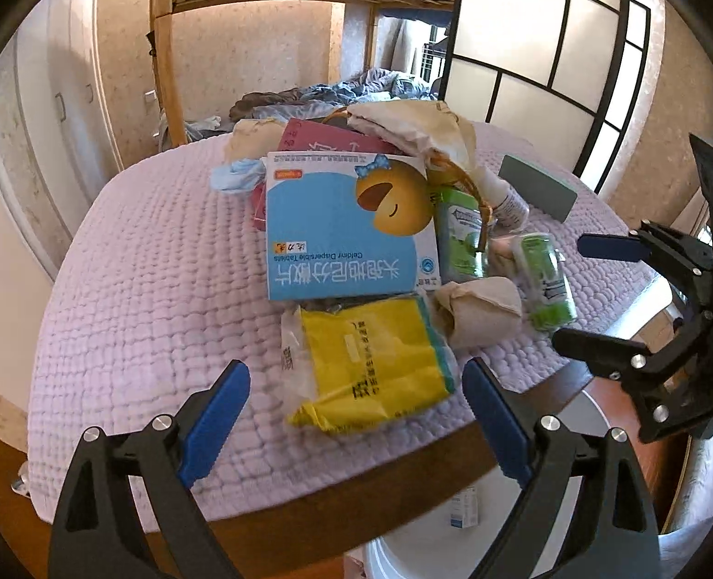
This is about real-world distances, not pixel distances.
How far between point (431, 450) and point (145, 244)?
0.901 ft

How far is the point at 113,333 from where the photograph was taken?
0.481 ft

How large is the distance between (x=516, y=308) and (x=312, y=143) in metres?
0.154

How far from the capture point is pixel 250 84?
6.111 ft

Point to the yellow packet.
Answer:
[371, 359]

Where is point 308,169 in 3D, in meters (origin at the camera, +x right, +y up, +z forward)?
(-0.027, 0.069, 0.150)

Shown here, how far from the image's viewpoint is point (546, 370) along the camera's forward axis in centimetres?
15.8

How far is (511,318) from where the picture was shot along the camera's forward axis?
0.132 meters

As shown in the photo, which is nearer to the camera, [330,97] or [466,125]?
[466,125]

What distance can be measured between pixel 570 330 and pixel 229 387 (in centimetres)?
16.1

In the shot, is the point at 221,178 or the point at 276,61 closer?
the point at 221,178

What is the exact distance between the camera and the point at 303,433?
12.9 centimetres

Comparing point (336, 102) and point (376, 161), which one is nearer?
point (376, 161)

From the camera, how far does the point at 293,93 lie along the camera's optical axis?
1.793 metres

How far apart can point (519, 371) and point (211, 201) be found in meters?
0.300

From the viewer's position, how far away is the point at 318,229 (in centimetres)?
15.0

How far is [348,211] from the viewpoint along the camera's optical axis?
15.3 centimetres

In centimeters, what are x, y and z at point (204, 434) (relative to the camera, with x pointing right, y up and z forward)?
(-4.7, -4.5, 7.0)
